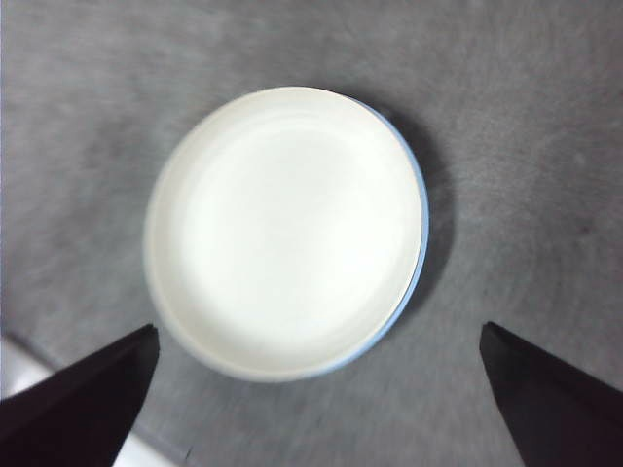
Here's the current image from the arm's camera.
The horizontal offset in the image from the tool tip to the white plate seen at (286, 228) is 2.4 cm to the left.
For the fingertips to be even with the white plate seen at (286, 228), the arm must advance 19.5 cm.
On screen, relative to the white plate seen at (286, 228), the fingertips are lower.
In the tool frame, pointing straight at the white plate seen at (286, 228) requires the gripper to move down.
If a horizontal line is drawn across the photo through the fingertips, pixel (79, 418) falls below it.
